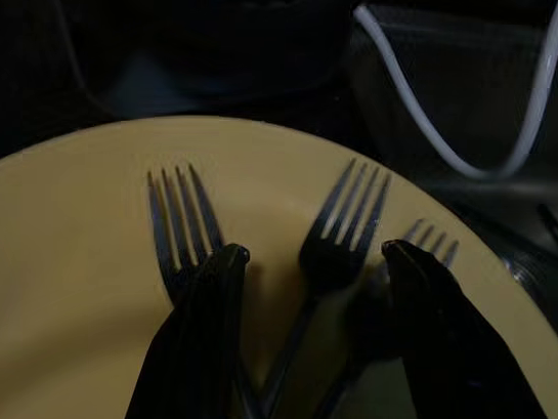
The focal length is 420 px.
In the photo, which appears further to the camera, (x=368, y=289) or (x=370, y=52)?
(x=370, y=52)

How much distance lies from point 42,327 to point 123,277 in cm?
2.5

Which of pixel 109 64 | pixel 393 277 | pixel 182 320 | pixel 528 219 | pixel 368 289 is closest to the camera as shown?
pixel 182 320

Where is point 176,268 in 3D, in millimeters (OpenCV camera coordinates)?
(-34, 19, 138)

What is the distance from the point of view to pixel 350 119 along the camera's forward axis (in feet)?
0.790

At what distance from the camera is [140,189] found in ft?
0.470

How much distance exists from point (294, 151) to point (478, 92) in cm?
35.8

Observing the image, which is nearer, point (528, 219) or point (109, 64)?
point (109, 64)

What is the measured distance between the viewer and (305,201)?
0.161 metres

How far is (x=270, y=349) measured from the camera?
0.404 ft

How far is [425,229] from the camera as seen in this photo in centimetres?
16.2

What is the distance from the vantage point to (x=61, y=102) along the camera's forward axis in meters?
0.195

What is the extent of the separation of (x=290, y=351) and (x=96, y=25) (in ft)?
0.520

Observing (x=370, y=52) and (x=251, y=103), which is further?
(x=370, y=52)

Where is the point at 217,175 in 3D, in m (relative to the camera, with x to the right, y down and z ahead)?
(-0.023, -0.013, 0.154)

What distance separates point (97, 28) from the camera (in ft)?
0.597

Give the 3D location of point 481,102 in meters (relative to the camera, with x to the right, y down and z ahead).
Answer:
(0.224, -0.118, 0.452)

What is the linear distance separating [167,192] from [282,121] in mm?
95

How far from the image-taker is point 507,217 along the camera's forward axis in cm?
54.1

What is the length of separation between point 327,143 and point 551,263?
48.0 centimetres

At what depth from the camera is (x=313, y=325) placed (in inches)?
5.10

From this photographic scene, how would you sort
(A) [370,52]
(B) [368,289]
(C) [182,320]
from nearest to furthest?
(C) [182,320] < (B) [368,289] < (A) [370,52]

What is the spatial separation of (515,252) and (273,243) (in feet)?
1.559
